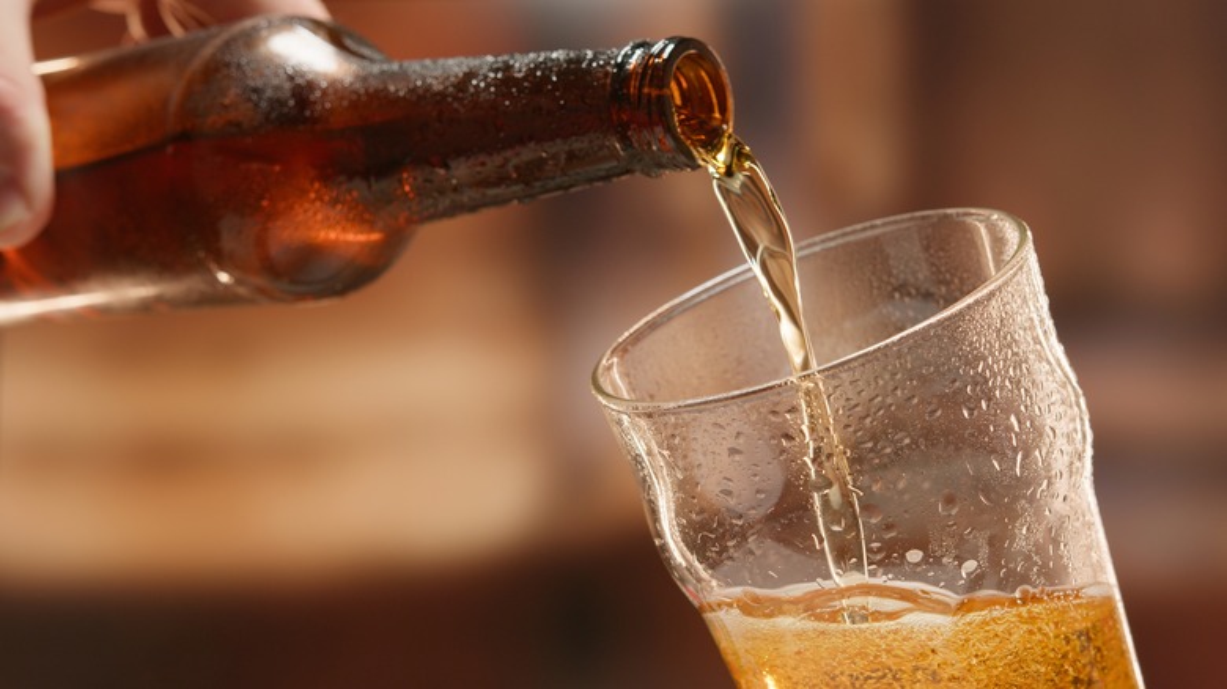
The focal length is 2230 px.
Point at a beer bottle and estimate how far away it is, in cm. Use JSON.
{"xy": [321, 156], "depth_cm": 47.3}
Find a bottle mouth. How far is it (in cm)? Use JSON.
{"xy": [677, 99], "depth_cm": 42.2}
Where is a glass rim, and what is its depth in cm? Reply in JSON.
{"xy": [801, 252], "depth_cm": 41.6}
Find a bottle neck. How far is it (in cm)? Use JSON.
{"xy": [543, 120], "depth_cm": 43.8}
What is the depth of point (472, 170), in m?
0.454
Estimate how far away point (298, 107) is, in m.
0.473
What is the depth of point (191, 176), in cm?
47.2
